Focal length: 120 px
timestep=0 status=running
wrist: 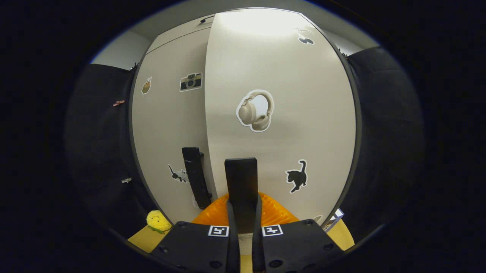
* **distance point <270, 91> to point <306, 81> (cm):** 5
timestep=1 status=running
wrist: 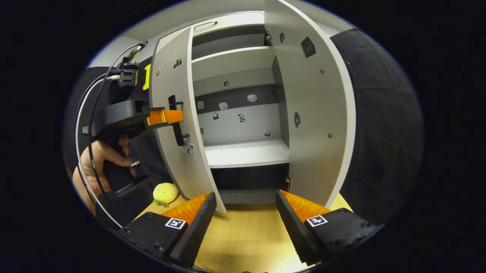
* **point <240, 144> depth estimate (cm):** 62
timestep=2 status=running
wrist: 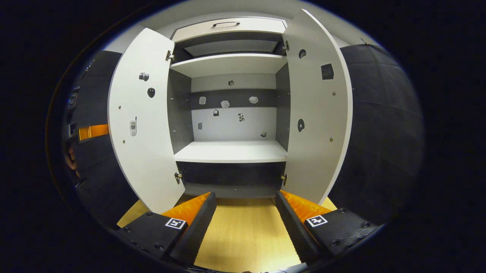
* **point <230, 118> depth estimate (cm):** 65
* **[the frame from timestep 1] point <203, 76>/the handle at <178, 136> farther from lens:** point <203, 76>
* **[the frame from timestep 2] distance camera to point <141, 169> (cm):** 26
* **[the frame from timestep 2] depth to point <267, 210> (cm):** 47
